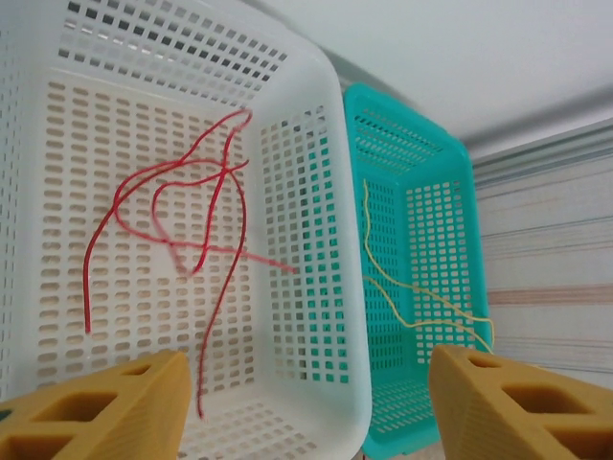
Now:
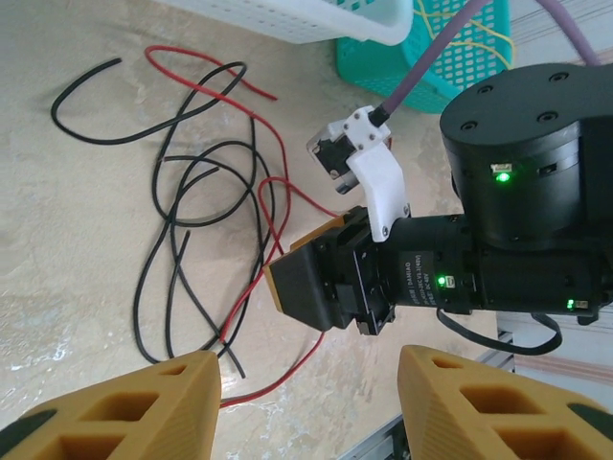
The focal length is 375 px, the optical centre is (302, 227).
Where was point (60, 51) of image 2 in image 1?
out of view
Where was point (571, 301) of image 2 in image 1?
moved
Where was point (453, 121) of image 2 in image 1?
moved
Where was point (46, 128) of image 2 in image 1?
out of view
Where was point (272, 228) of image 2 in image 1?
out of view
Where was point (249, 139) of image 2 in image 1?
out of view
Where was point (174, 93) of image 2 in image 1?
out of view
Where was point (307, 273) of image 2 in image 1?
out of view
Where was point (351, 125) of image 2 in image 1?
out of view
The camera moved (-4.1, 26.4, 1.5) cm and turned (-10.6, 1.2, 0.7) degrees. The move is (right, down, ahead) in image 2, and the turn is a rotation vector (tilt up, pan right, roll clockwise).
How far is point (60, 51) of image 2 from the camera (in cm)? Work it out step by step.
Same point in image 1: out of view, so can't triangulate
Depth by eye: about 23.3 cm
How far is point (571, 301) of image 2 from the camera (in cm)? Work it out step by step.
Same point in image 1: it moved, so can't triangulate
Depth by eye: about 17.2 cm
